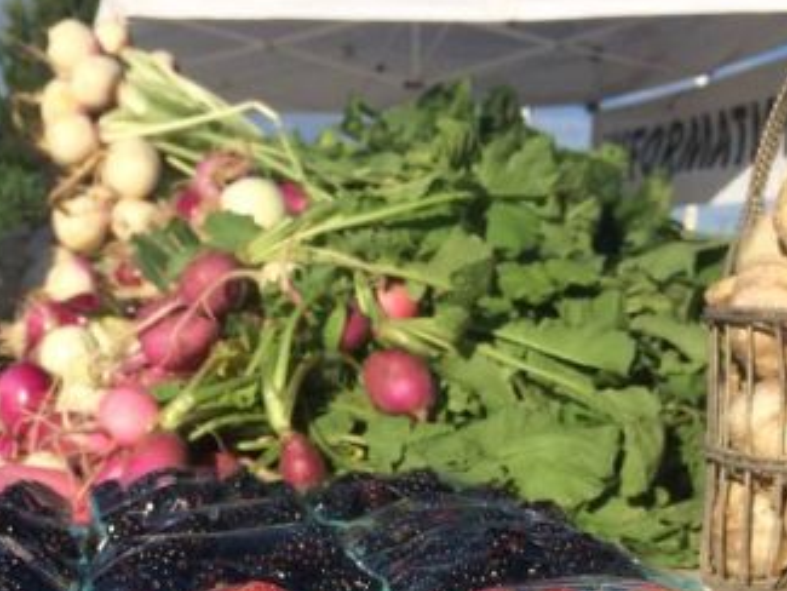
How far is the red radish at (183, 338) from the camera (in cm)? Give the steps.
Edges: (138, 339), (217, 339)
Physical size ≈ 5.4 cm
Apparent size = 217 − 138 = 79 px
Focal length ≈ 1230 px
Distance from the camera = focal length × physical size ÷ apparent size = 1230 × 5.4 ÷ 79 = 84.1 cm
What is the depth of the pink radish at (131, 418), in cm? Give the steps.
Edges: (127, 383), (127, 446)
Physical size ≈ 4.2 cm
Apparent size = 446 − 383 = 63 px
Distance from the camera = focal length × physical size ÷ apparent size = 1230 × 4.2 ÷ 63 = 82.0 cm
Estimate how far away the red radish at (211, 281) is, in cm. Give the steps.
Edges: (212, 250), (213, 316)
Physical size ≈ 4.5 cm
Apparent size = √((213 − 212)² + (316 − 250)²) = 66 px
Distance from the camera = focal length × physical size ÷ apparent size = 1230 × 4.5 ÷ 66 = 83.9 cm
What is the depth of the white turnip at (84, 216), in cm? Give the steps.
Edges: (89, 187), (89, 253)
Physical size ≈ 6.2 cm
Apparent size = 253 − 187 = 66 px
Distance from the camera = focal length × physical size ÷ apparent size = 1230 × 6.2 ÷ 66 = 115.5 cm
